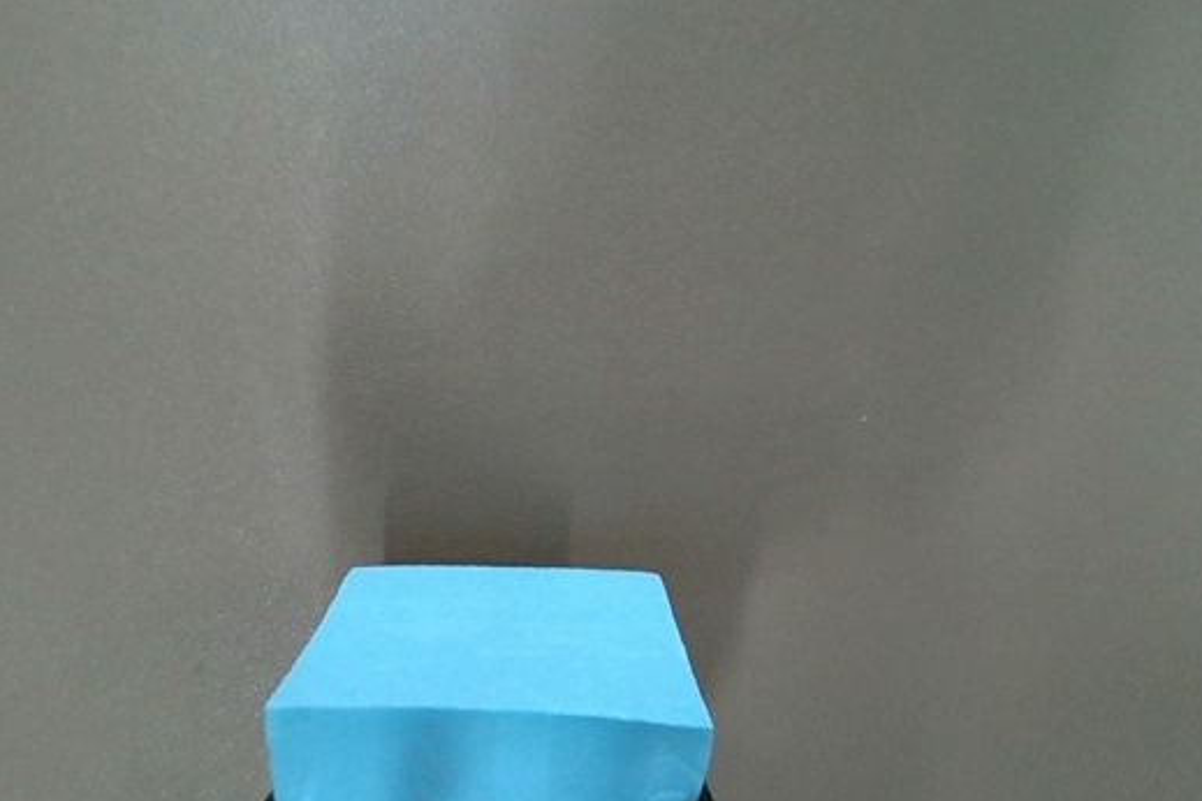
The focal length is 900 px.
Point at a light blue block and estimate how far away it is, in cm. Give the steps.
Pixel: (492, 732)
Edge pixels: (274, 780), (702, 780)
Apparent size = 702 - 274 = 428 px
True size ≈ 5.6 cm
Distance from the camera = focal length · true size / apparent size = 900 · 5.6 / 428 = 11.8 cm
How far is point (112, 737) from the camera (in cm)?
19.2
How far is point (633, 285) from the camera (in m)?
0.180
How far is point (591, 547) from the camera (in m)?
0.191
